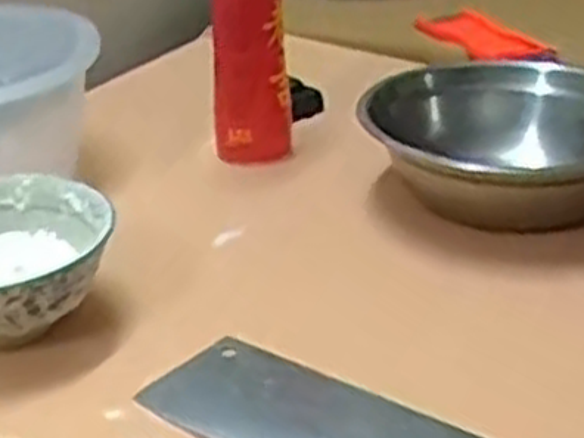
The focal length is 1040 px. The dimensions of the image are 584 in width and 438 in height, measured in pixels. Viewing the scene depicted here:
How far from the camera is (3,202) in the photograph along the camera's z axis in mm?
683

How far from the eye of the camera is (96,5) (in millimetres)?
1289

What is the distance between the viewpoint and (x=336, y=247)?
76.3 centimetres

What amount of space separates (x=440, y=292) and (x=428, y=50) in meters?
0.430

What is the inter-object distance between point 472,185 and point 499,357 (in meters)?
0.120

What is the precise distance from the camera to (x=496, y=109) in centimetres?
83.7

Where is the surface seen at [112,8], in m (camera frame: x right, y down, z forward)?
(-0.223, -0.263, 1.279)

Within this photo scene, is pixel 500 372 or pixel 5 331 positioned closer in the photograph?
pixel 5 331

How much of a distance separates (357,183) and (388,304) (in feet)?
0.315

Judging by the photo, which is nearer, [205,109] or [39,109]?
[39,109]

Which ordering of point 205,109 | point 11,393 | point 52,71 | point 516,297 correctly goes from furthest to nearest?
point 205,109 > point 52,71 > point 516,297 > point 11,393

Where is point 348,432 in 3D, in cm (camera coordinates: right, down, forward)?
(2.8, 10.7, 53.3)

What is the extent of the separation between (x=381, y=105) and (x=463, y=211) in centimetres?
12.0

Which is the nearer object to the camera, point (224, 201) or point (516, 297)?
point (516, 297)

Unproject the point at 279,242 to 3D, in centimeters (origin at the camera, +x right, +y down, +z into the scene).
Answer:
(-1.0, 1.8, 79.1)

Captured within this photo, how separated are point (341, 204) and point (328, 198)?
0.043 feet

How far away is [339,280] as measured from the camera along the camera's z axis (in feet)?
2.480

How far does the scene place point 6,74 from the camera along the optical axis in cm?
78.8

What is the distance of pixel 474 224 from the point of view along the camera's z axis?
73.4cm

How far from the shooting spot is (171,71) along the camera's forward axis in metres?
0.938

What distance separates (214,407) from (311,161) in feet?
1.026

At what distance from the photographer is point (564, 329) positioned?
70.2 centimetres

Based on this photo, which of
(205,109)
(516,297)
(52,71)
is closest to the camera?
(516,297)
